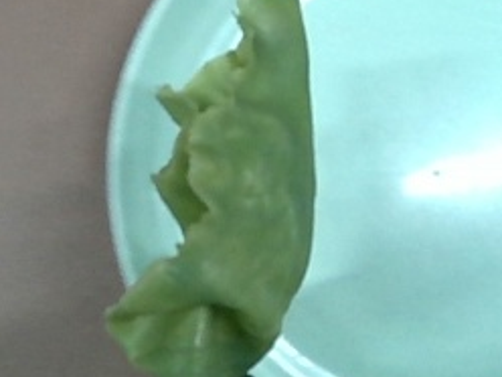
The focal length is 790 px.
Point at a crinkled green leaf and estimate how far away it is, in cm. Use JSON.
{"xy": [227, 199], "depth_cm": 12.2}
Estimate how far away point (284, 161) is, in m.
0.129
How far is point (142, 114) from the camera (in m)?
0.229
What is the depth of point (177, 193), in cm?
12.8
